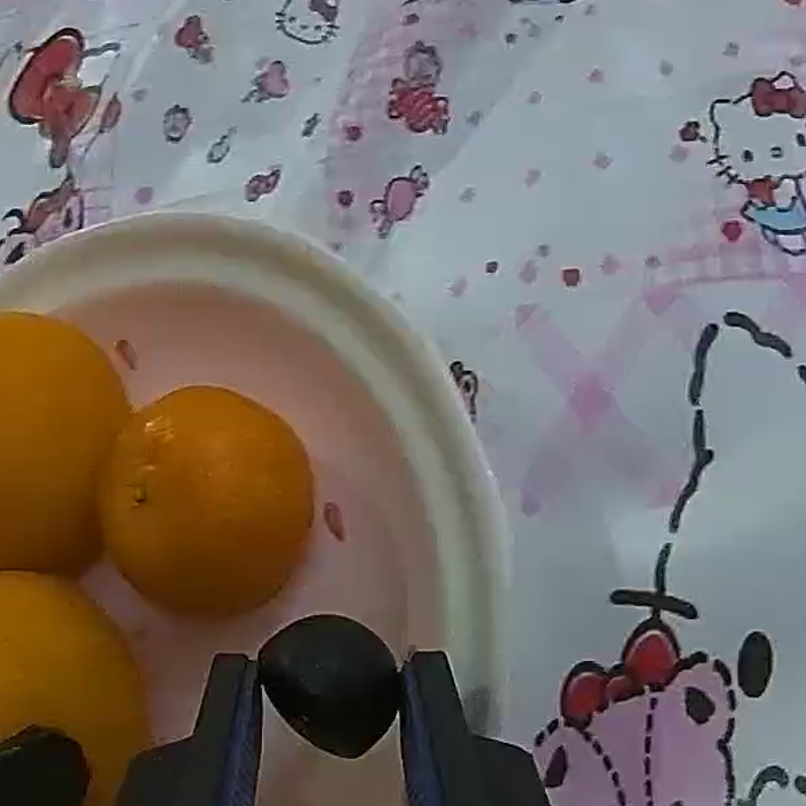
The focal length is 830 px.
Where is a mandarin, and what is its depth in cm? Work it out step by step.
Position in the image: (208, 489)
Endpoints: (172, 608), (241, 395)
Apparent size = √((241 - 172)² + (608 - 395)²) = 224 px
Actual size ≈ 4.3 cm
Depth = focal length · actual size / apparent size = 830 · 4.3 / 224 = 15.9 cm
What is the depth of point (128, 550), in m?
0.155
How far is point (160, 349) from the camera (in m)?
0.185
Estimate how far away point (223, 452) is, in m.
0.152
